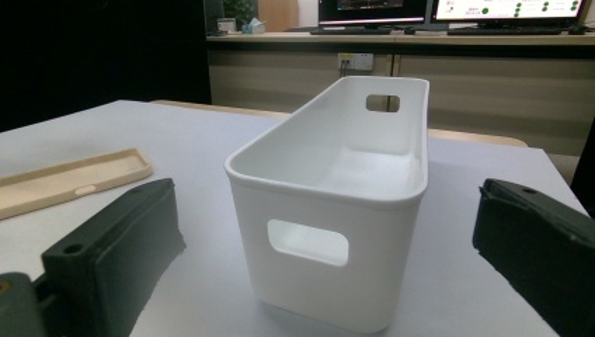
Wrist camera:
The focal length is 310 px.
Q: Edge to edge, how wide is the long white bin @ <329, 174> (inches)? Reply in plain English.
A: For the long white bin @ <329, 174>, the width is 3.5in.
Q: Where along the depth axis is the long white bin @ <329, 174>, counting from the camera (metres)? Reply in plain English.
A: The long white bin @ <329, 174> sits 0.342m from the camera.
